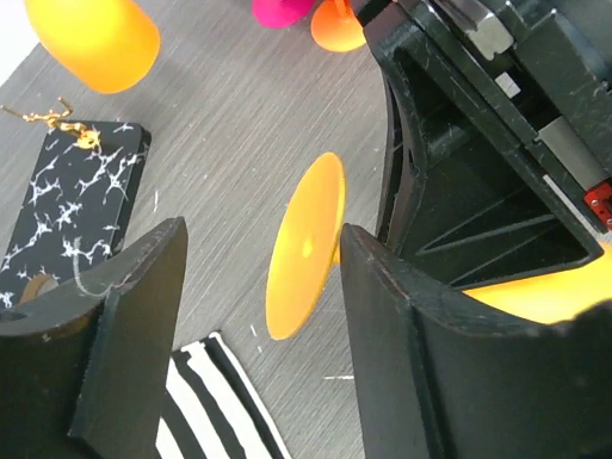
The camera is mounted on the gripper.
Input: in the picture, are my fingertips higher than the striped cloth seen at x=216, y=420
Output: Yes.
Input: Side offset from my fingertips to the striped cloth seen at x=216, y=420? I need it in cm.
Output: Left 4.2 cm.
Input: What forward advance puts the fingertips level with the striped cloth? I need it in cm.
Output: Around 0.9 cm.
